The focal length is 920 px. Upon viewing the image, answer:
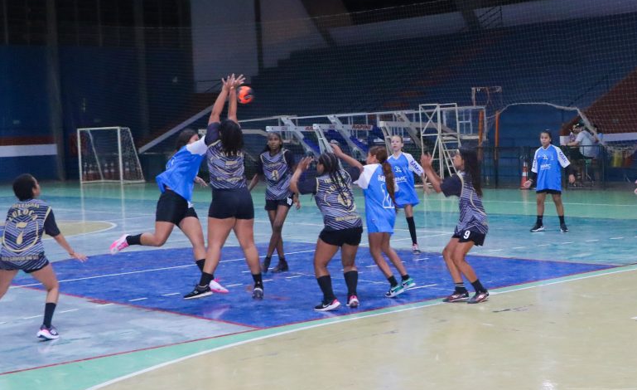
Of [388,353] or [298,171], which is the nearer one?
[388,353]

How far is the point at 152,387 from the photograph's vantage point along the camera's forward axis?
22.3 feet

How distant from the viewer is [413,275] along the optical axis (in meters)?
11.9

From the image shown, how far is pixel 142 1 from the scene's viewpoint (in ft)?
138

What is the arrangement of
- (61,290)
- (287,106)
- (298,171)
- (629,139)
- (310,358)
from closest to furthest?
(310,358), (298,171), (61,290), (629,139), (287,106)

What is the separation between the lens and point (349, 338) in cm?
826

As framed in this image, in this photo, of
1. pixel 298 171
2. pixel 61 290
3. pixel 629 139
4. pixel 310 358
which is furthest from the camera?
pixel 629 139

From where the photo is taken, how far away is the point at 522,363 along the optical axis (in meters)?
7.14

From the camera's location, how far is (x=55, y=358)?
25.8 ft

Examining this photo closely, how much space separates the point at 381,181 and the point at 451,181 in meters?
0.98

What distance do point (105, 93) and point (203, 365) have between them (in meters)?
35.9

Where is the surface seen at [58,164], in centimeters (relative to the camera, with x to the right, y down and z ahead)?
(-1176, -137, 4170)

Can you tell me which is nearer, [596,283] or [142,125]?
[596,283]

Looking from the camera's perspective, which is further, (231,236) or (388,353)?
(231,236)

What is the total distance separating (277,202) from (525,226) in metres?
6.63

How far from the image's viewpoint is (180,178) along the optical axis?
421 inches

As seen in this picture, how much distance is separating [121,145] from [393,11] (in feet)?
43.3

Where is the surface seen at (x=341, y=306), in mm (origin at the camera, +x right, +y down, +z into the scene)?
(249, 1195, 9843)

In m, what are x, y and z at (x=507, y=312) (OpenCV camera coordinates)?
(1.89, 1.17, 9.16)

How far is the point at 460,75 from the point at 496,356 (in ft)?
94.5

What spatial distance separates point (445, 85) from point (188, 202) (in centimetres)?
2565

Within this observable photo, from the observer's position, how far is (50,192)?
108ft

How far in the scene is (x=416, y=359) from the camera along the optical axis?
7.38 meters
